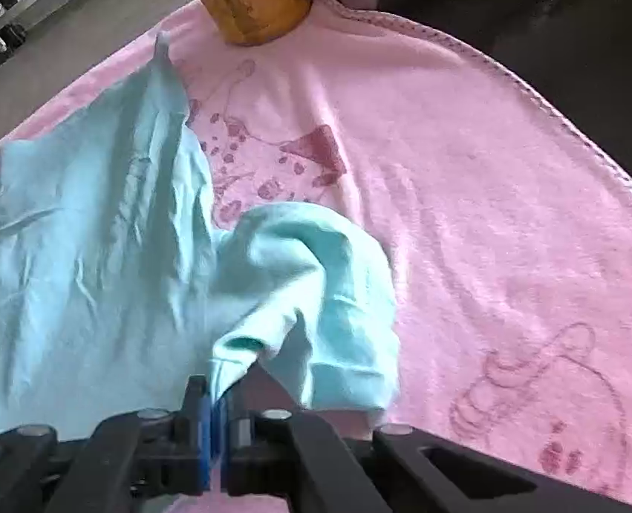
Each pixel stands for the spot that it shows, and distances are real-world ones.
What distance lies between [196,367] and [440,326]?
12.0 cm

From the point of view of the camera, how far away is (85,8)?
1.950 m

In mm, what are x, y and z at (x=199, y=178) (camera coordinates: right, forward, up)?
(-78, 367, 53)

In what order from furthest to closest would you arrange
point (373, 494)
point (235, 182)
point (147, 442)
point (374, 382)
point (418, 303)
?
point (235, 182)
point (418, 303)
point (374, 382)
point (147, 442)
point (373, 494)

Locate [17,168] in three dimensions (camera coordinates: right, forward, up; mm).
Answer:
(-290, 483, 88)

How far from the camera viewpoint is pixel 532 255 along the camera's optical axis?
25.7 cm

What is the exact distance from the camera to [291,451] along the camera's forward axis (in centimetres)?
9.1

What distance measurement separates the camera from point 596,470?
19.1 centimetres

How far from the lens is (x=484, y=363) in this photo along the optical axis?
0.777ft

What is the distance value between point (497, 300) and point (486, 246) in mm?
31

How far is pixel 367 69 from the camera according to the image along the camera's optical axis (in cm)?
38.3

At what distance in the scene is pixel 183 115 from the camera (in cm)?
42.3

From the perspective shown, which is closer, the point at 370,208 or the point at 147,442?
the point at 147,442

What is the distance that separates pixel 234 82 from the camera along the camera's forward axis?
0.440 m

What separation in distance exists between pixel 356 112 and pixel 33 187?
311 mm

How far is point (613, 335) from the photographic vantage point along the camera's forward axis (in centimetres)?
22.0

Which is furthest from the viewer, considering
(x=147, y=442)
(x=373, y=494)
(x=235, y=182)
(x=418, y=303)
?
(x=235, y=182)

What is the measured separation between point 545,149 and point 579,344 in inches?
4.60

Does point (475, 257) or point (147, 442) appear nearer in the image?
point (147, 442)

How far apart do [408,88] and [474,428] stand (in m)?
0.228

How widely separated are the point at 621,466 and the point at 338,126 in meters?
0.264

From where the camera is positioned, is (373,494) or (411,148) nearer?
(373,494)

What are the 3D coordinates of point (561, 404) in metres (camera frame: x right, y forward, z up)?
(0.106, 0.213, -0.061)
